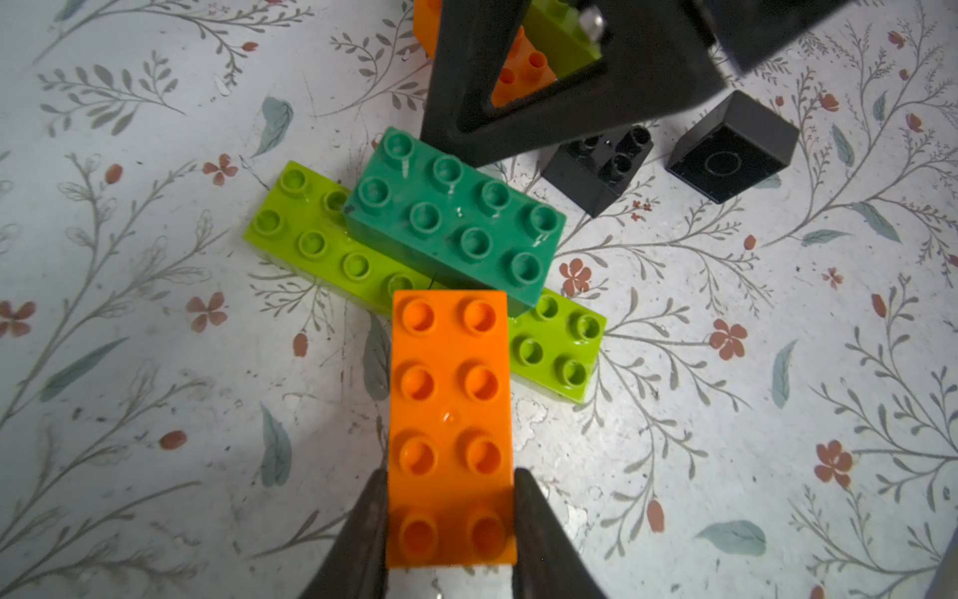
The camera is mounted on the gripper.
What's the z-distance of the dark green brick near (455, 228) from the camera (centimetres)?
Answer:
about 9.5 cm
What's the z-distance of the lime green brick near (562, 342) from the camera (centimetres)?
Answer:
about 11.3 cm
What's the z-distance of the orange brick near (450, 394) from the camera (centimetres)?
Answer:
about 8.1 cm
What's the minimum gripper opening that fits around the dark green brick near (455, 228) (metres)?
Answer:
about 0.032 m
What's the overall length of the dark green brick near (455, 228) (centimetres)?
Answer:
about 5.7 cm
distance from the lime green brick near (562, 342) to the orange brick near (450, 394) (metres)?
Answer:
about 0.049 m
